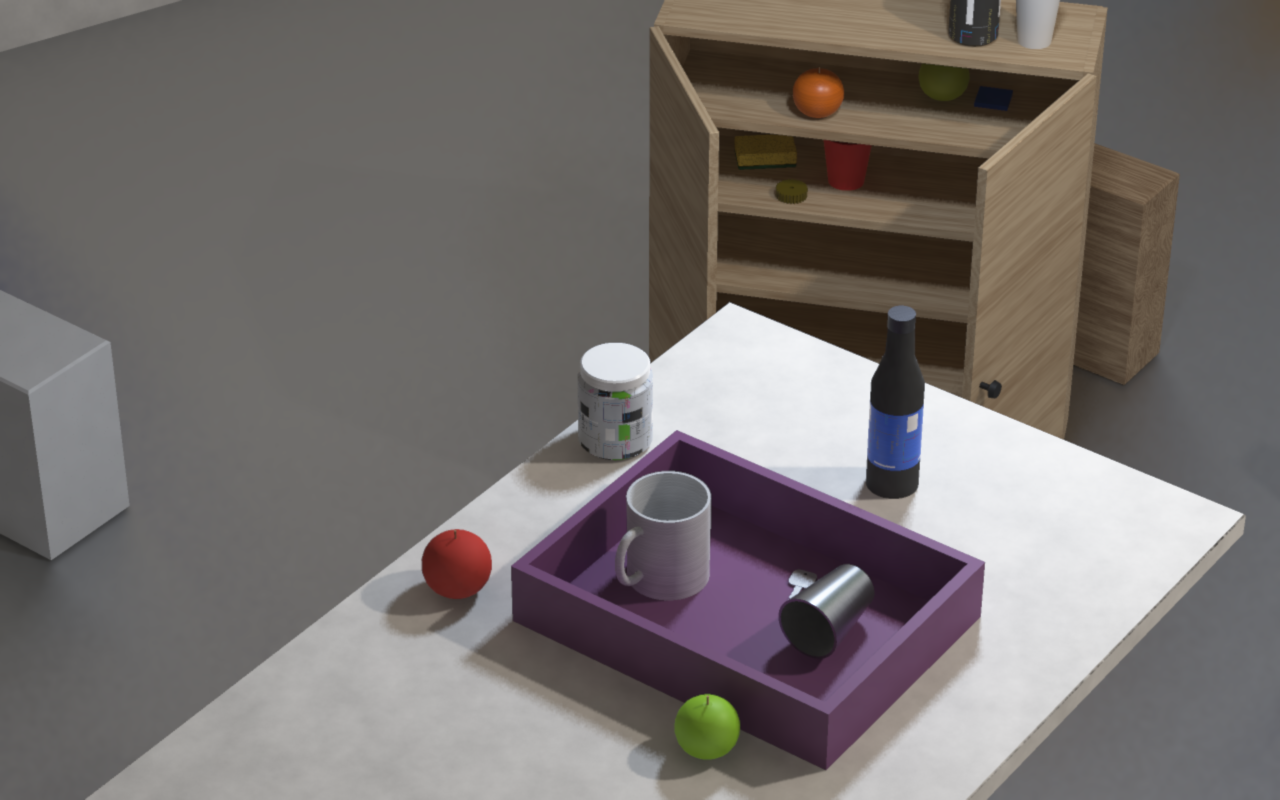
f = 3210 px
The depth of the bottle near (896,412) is 3.53 m.
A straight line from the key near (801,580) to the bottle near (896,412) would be 0.22 m long.
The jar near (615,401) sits 3.60 m from the camera.
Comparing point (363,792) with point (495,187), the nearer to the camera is point (363,792).
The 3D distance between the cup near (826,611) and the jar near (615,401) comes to 0.41 m.
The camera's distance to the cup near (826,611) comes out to 3.33 m.
